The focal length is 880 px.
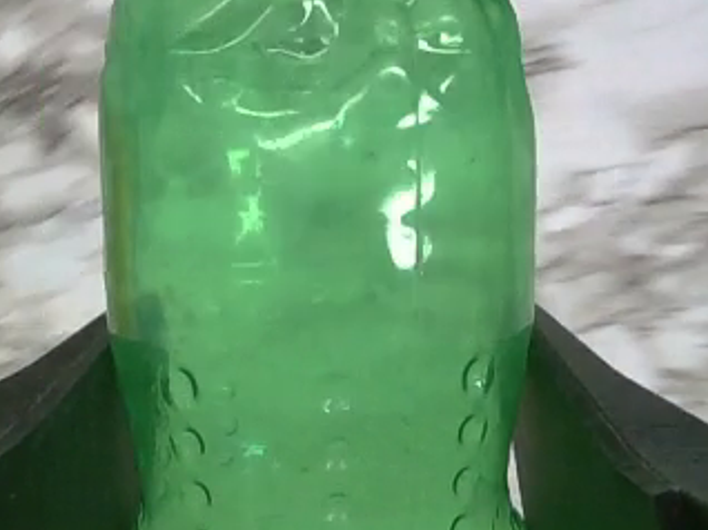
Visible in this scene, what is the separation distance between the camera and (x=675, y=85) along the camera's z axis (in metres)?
0.344

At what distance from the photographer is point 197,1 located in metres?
0.101

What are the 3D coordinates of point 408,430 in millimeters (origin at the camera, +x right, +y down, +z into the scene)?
(7, 20, 110)

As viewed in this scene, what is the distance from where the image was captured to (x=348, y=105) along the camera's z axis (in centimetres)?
10.1

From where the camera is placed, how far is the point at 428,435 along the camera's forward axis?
11.1cm

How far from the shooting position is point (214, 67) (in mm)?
101

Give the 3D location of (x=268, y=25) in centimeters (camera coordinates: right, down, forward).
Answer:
(-1.0, -2.8, 10.0)

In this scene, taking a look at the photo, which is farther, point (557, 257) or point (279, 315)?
point (557, 257)

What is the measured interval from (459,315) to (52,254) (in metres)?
0.204

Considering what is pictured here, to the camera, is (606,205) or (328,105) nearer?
(328,105)

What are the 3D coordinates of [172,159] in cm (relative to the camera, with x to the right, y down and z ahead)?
(-2.1, -1.3, 10.3)

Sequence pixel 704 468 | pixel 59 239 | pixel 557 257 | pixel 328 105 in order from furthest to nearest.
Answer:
1. pixel 557 257
2. pixel 59 239
3. pixel 328 105
4. pixel 704 468

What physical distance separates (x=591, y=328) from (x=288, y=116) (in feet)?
0.805

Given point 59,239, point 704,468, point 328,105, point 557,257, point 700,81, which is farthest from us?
point 700,81

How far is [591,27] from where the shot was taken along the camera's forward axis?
1.108ft

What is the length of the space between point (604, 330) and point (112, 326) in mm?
241

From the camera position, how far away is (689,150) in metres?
0.342

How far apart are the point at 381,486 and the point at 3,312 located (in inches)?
7.91

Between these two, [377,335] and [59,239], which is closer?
[377,335]

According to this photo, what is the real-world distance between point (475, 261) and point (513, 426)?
28mm

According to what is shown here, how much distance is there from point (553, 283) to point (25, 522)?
0.833 feet

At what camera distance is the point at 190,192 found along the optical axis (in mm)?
103

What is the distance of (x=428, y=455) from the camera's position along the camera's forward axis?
111mm
